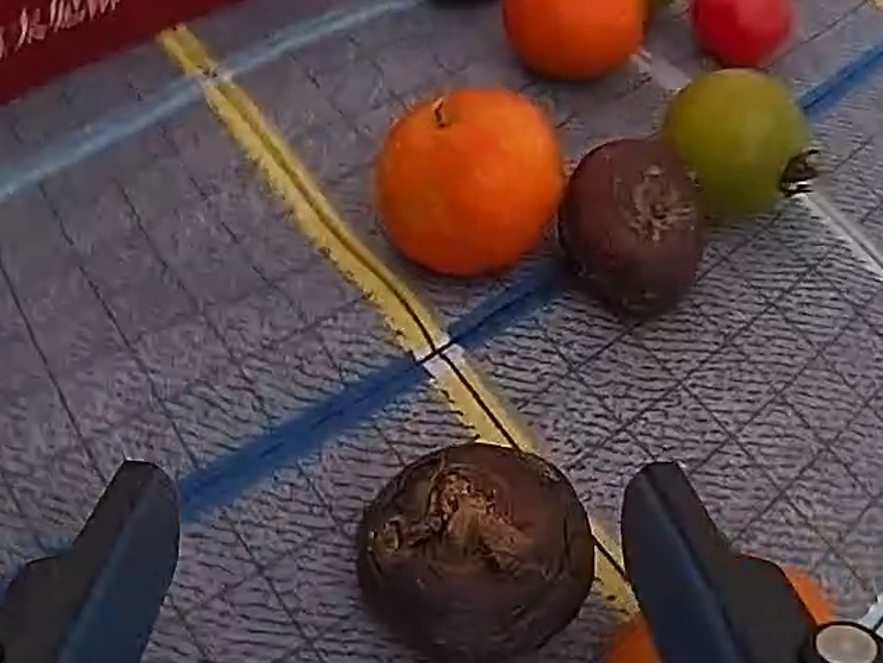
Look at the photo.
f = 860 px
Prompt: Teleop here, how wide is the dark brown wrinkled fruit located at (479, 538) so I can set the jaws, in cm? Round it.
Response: 4 centimetres

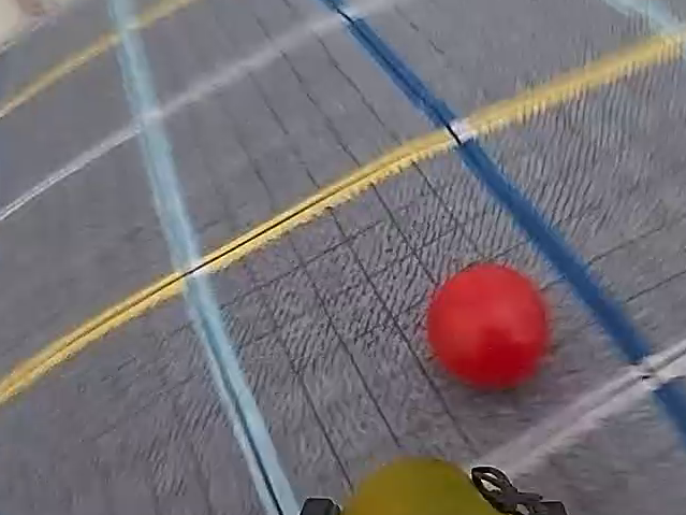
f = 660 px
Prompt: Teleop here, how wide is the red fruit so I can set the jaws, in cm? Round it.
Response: 3 centimetres

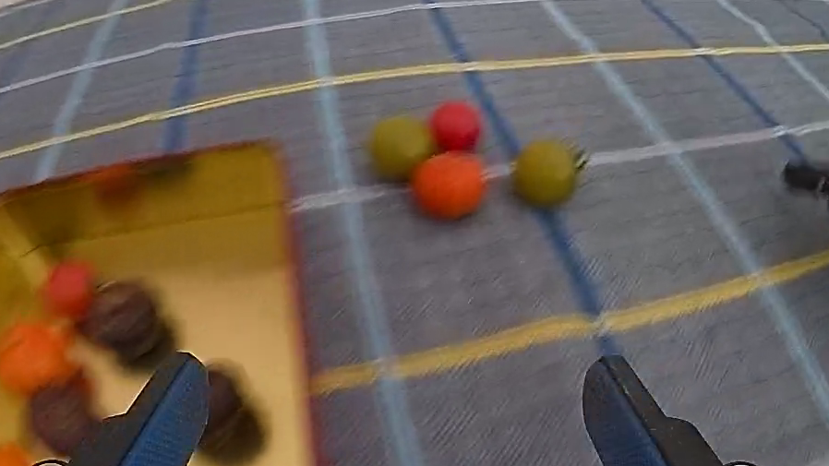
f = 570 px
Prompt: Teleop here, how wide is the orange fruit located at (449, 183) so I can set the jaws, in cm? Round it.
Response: 4 centimetres

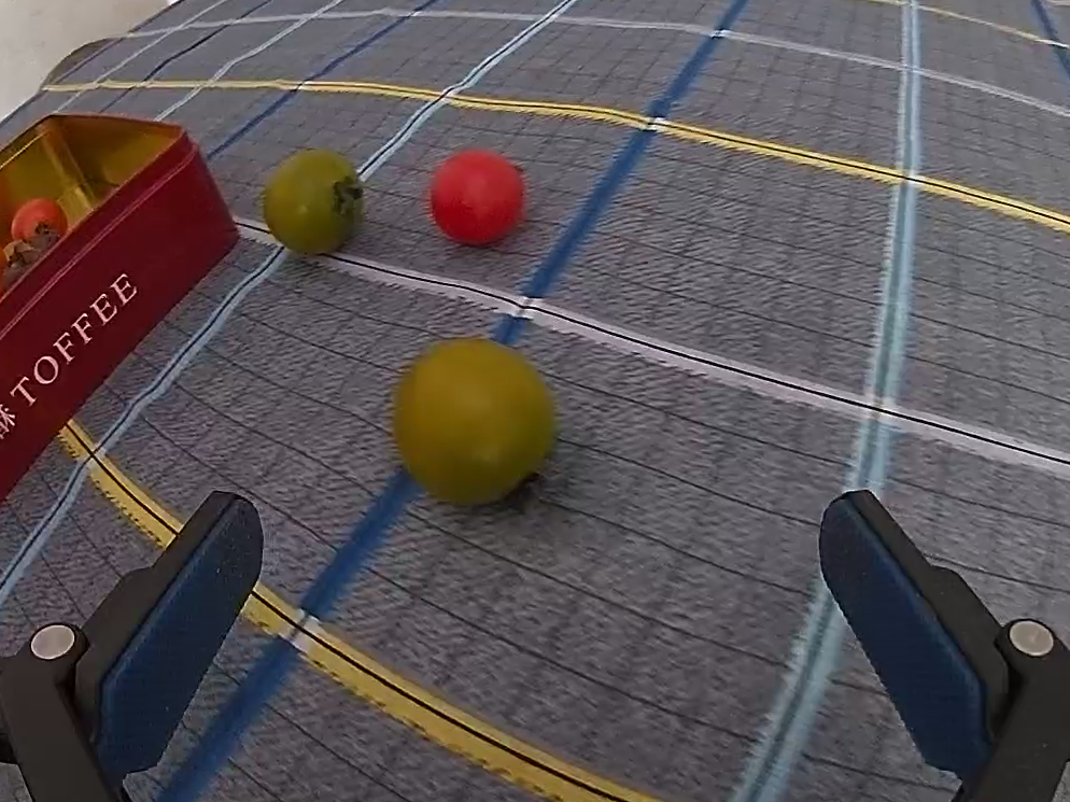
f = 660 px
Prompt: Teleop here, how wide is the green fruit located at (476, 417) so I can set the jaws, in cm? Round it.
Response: 4 centimetres

